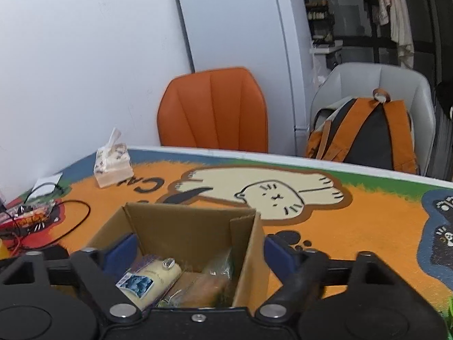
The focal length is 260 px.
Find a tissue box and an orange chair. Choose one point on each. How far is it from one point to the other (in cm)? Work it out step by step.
Tissue box: at (112, 165), depth ~ 56.4 cm
Orange chair: at (215, 110), depth ~ 110.4 cm
Offset in the image plane ~ 37.7 cm
Depth offset = 110.4 - 56.4 = 54.0 cm
Total distance = sqrt(offset in the image plane**2 + depth offset**2) = sqrt(37.7**2 + 54.0**2) = 65.9 cm
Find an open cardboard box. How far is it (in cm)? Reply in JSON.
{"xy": [191, 227], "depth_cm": 26.2}
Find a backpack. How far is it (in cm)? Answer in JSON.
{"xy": [366, 131], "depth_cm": 61.9}
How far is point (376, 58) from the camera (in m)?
2.209
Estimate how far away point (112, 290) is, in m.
0.066
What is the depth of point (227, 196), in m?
0.445
